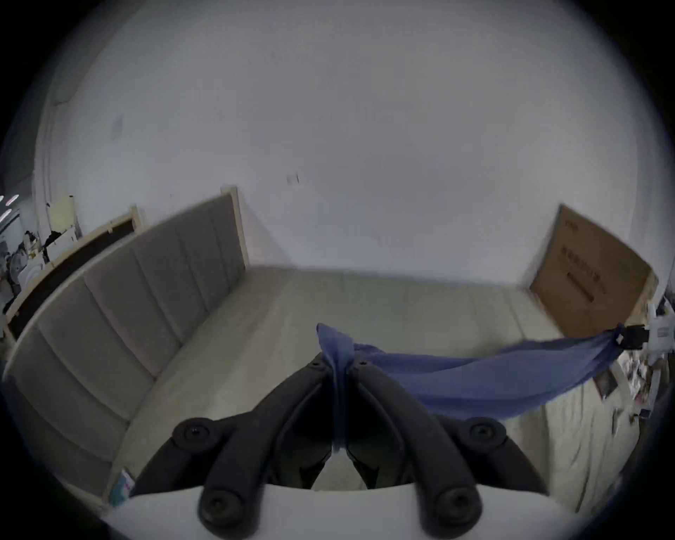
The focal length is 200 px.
The surface at (208, 162) has a depth from the camera of 0.673 meters.
The vector from the surface at (491, 226) to the surface at (320, 239) has a length of 0.736 meters.
The surface at (208, 162) lies at a distance from the surface at (259, 284) of about 0.594 meters.
The estimated depth of the surface at (491, 226) from the camera is 0.668 meters.
Along the camera's viewing axis, the surface at (227, 425) is 0.049 meters out.
